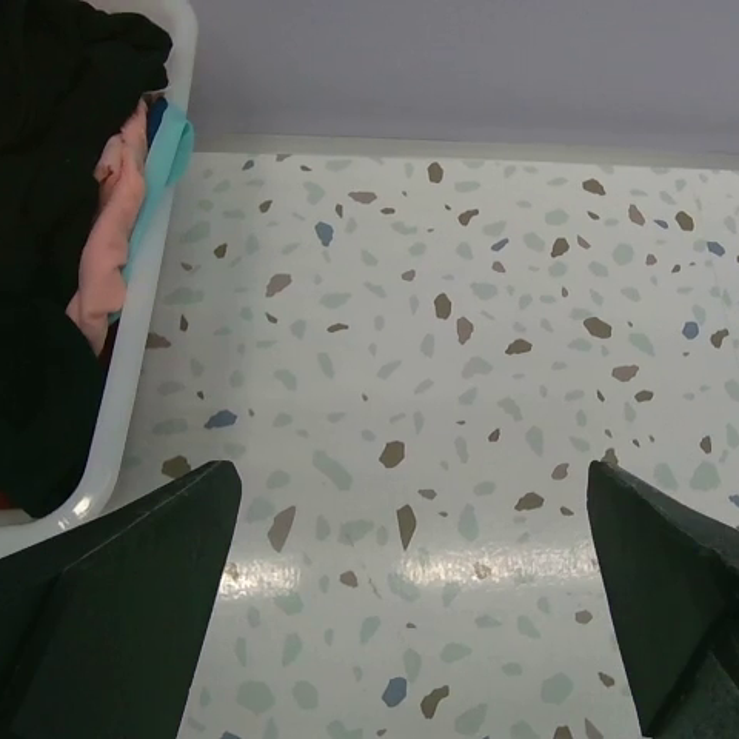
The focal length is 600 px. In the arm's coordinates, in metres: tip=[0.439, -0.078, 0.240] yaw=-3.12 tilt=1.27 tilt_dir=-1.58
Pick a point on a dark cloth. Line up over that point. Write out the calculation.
Dark cloth: at (45, 77)
Spot straight below the gripper: (392, 574)
Error right in the image ≈ -0.179 m
Error up in the image ≈ 0.214 m
Image right, in the arm's axes = (cos(yaw), sin(yaw)) = (cos(-3.12), sin(-3.12)) = (-1.000, -0.022)
Image up, in the arm's axes = (-sin(yaw), cos(yaw)) = (0.022, -1.000)
Move = error right × image right + error up × image up = -0.179 × (-1.000, -0.022) + 0.214 × (0.022, -1.000) = (0.184, -0.210) m
New position = tip + move = (0.439, -0.078) + (0.184, -0.210) = (0.623, -0.288) m
Length of the move = √(0.184² + (-0.210)²) = 0.279 m
Lined up before moving (within 0.02 m)? 0.279 ≥ 0.02, so no
